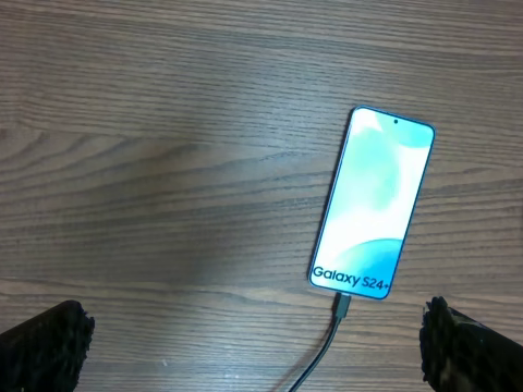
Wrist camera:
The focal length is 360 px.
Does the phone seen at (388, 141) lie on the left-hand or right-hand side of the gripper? right
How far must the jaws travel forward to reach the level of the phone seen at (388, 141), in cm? 21.8 cm
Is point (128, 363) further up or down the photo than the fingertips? down
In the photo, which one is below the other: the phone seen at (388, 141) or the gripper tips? the gripper tips
